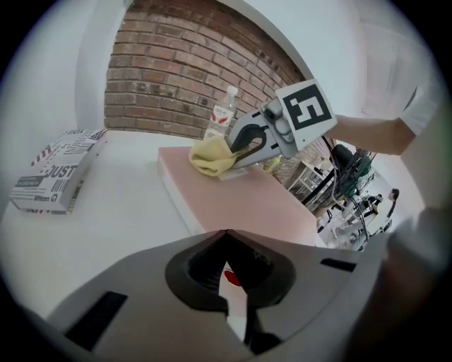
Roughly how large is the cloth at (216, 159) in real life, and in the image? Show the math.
Actual size ~ 7.2 cm
Edges: (198, 140), (227, 170)
Size in pixels = sqrt((227 - 198)**2 + (170 - 140)**2) = 42 px
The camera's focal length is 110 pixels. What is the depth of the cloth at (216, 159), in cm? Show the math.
Depth = focal length * actual size / size in pixels = 110 * 7.2 / 42 = 18.9 cm
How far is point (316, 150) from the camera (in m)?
1.570
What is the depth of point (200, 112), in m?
0.528
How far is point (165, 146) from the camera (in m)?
0.302
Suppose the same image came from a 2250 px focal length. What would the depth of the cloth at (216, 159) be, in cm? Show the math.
Depth = focal length * actual size / size in pixels = 2250 * 7.2 / 42 = 385.7 cm
